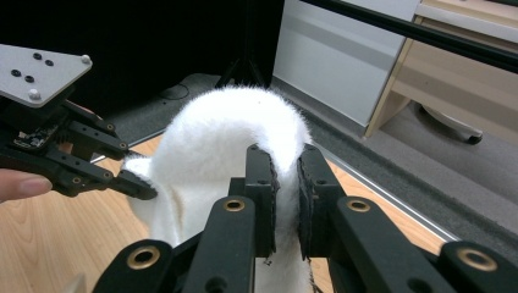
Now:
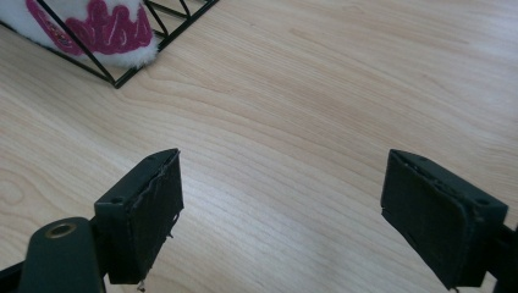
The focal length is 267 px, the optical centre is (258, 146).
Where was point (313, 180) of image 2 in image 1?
out of view
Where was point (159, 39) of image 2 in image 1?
out of view
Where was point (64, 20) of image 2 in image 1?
out of view
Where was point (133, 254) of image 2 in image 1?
on the gripper
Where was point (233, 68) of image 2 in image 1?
out of view
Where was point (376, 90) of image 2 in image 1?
out of view
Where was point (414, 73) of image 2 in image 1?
out of view
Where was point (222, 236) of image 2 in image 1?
out of view
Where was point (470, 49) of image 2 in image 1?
out of view
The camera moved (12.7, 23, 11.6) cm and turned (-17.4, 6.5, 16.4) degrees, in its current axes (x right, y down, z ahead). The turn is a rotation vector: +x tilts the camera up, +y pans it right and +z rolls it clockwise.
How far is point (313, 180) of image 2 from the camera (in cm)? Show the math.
Same point in image 1: out of view, so can't triangulate
Depth by eye ≈ 16.5 cm
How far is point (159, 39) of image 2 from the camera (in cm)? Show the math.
Same point in image 1: out of view, so can't triangulate
Depth by eye ≈ 23.5 cm
